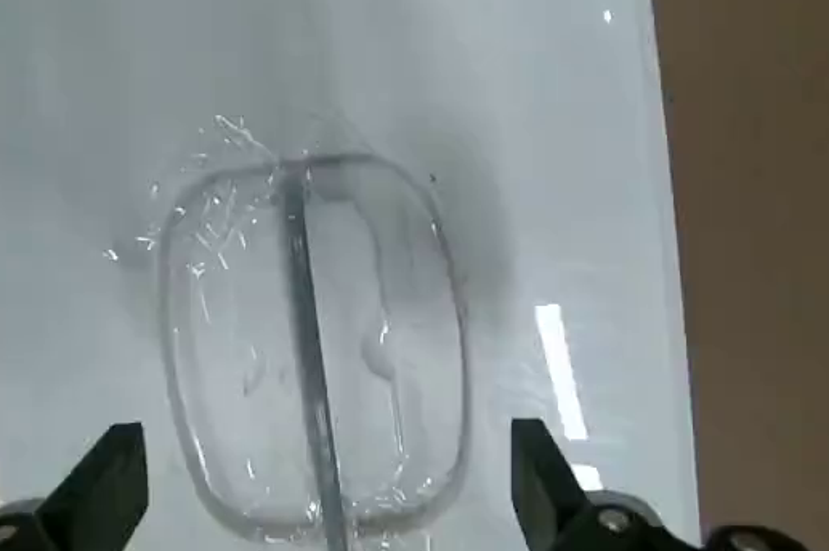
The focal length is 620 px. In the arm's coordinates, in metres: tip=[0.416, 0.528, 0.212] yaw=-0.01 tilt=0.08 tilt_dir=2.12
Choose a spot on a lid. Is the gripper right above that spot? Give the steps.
Lid: pixel (61, 221)
Going straight down, the gripper lands at: (347, 374)
Offset right in the picture ≈ -0.090 m
Offset up in the picture ≈ 0.049 m
Picture right, in the arm's axes = (cos(yaw), sin(yaw)) = (cos(-0.01), sin(-0.01)) = (1.000, -0.010)
Picture up, in the arm's axes = (-sin(yaw), cos(yaw)) = (0.010, 1.000)
Move = offset right · picture right + offset up · picture up = -0.090 · (1.000, -0.010) + 0.049 · (0.010, 1.000) = (-0.090, 0.050) m
New position = tip + move = (0.416, 0.528) + (-0.090, 0.050) = (0.326, 0.578) m
Distance to move = √((-0.090)² + 0.050²) = 0.103 m
Lined up (within 0.02 m)? 0.103 ≥ 0.02, so no
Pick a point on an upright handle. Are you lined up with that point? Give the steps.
Upright handle: pixel (310, 365)
Going straight down, the gripper lands at: (347, 374)
Offset right in the picture ≈ -0.012 m
Offset up in the picture ≈ 0.003 m
Picture right, in the arm's axes = (cos(yaw), sin(yaw)) = (cos(-0.01), sin(-0.01)) = (1.000, -0.010)
Picture up, in the arm's axes = (-sin(yaw), cos(yaw)) = (0.010, 1.000)
Move = offset right · picture right + offset up · picture up = -0.012 · (1.000, -0.010) + 0.003 · (0.010, 1.000) = (-0.012, 0.003) m
New position = tip + move = (0.416, 0.528) + (-0.012, 0.003) = (0.404, 0.531) m
Distance to move = √((-0.012)² + 0.003²) = 0.012 m
Lined up (within 0.02 m)? 0.012 < 0.02, so yes
